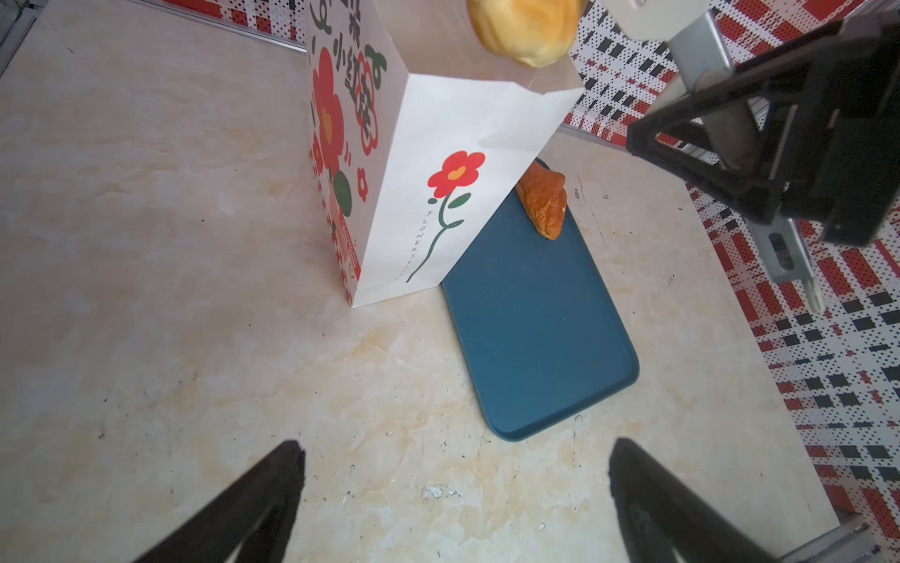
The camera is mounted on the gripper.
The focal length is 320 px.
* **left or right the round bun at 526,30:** right
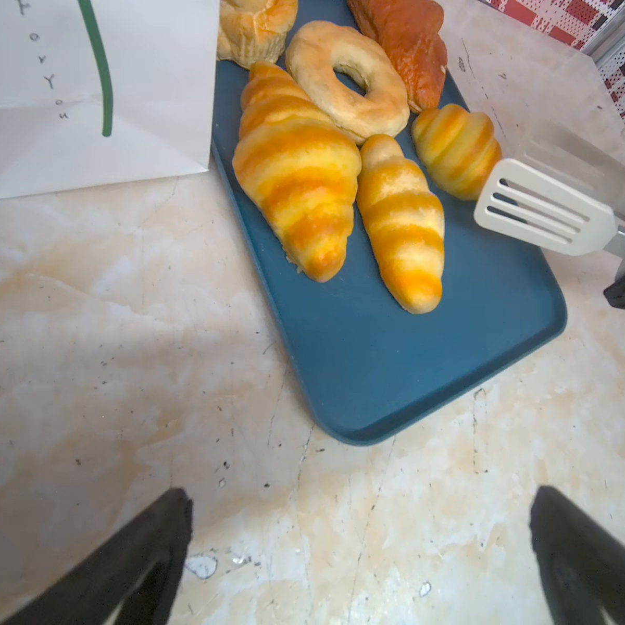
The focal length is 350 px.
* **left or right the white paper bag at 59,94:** left
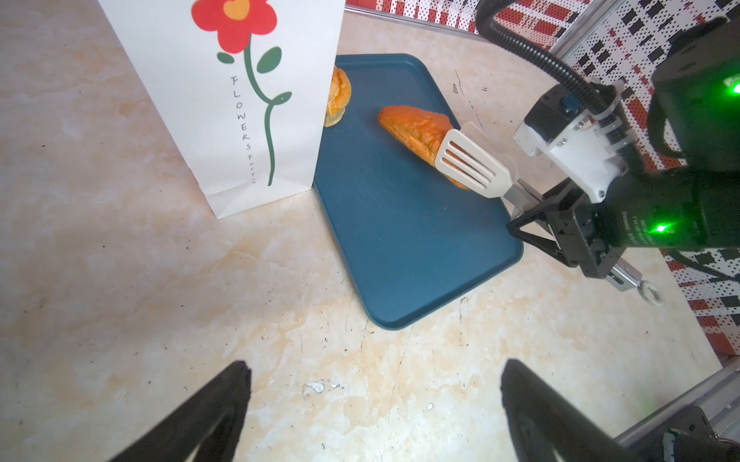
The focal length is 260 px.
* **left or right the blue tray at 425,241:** right
